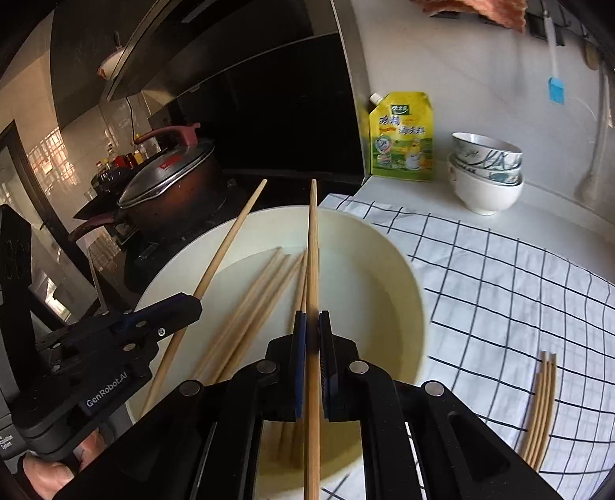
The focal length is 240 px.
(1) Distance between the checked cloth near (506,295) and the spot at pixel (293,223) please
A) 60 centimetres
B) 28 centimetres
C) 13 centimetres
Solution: B) 28 centimetres
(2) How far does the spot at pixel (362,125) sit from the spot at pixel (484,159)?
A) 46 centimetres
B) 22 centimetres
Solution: B) 22 centimetres
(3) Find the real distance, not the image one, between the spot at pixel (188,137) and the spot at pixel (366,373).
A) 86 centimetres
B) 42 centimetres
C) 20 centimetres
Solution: B) 42 centimetres
